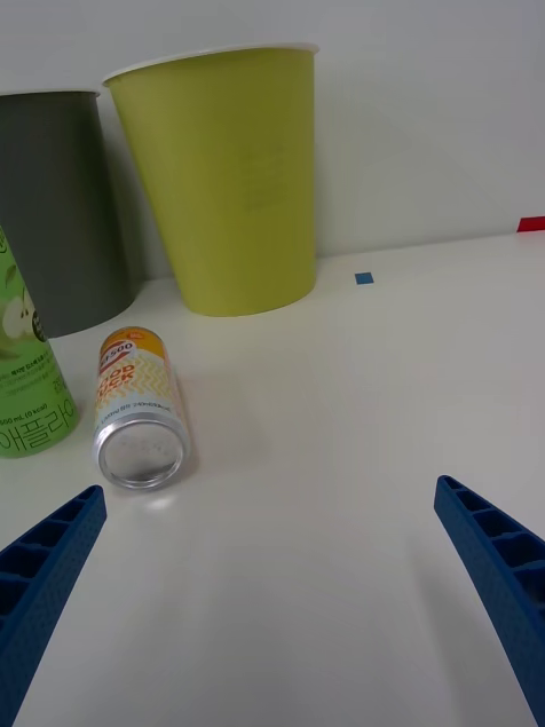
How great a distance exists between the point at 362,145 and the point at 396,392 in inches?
14.76

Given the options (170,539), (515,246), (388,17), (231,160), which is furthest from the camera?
(515,246)

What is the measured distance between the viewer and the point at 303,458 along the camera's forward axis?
0.27 meters

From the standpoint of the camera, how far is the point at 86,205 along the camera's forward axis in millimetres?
462

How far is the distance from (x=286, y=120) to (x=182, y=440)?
0.30m

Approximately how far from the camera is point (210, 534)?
0.23m

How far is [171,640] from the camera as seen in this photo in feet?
0.59

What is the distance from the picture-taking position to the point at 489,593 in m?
0.11

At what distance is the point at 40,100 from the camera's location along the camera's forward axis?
0.40 meters

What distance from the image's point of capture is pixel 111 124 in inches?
20.53

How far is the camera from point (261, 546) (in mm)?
215

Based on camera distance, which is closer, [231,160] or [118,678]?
[118,678]

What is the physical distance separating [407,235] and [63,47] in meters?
0.47

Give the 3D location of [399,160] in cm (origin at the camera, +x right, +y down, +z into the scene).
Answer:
(15.8, -25.4, 55.9)

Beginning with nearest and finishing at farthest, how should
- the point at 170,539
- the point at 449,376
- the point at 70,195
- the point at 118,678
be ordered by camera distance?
the point at 118,678, the point at 170,539, the point at 449,376, the point at 70,195

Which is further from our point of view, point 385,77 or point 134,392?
point 385,77

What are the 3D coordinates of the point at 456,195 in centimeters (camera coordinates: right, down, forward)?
(23.8, -21.8, 57.9)

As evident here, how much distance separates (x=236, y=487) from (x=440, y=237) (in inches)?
19.50

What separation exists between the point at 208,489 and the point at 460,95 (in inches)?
21.11

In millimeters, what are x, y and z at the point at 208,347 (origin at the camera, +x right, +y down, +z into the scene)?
(-59, -15, 417)

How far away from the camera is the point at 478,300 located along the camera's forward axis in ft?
1.40

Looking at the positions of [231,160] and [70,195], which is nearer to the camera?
[231,160]

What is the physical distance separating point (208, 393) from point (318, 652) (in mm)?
206
